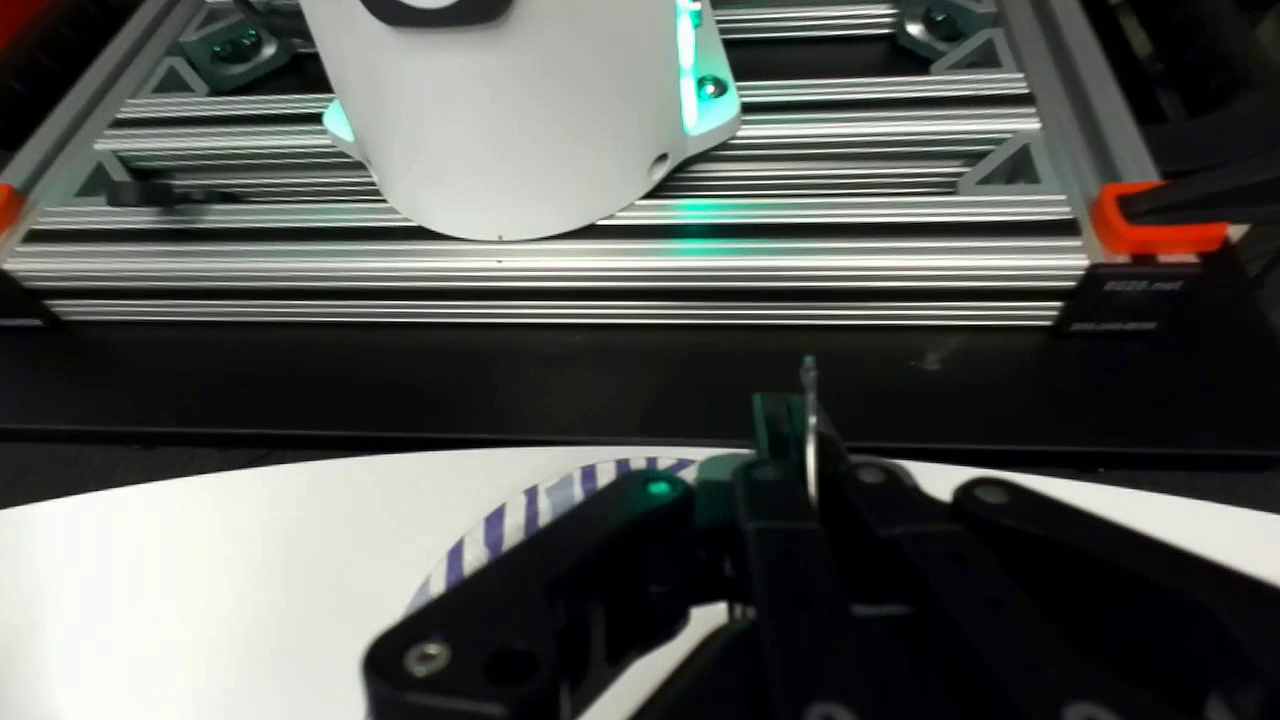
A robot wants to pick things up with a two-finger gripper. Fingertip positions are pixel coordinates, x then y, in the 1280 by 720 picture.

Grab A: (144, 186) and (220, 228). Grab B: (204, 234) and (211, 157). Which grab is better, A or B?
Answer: A

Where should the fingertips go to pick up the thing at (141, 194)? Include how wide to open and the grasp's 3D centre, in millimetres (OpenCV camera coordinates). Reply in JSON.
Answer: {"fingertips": [[93, 234], [215, 214]], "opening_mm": 50, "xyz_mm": [-201, -57, 301]}

